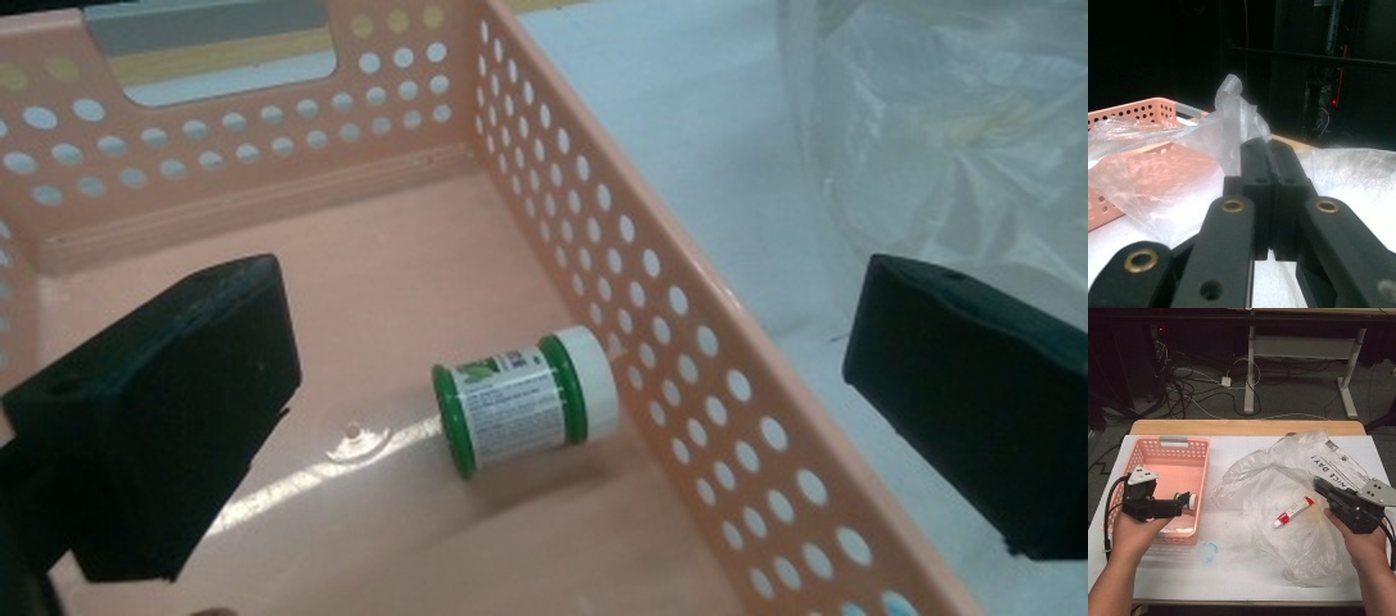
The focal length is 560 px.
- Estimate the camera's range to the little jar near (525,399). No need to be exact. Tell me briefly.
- 0.17 m.
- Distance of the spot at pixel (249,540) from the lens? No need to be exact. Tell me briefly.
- About 0.18 m from the camera.
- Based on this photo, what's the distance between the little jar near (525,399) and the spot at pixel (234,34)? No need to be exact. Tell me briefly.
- About 0.18 m.
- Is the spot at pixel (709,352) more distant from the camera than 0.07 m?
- Yes
